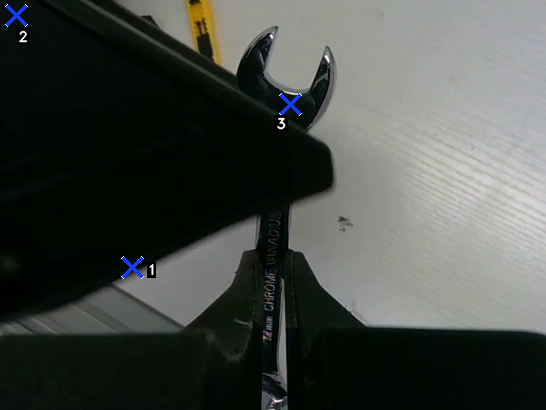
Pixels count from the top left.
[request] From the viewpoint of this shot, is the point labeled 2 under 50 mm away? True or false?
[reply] False.
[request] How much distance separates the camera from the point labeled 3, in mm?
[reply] 128 mm.
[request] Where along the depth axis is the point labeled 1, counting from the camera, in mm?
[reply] 92 mm.
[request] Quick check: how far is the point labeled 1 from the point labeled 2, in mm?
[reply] 53 mm.
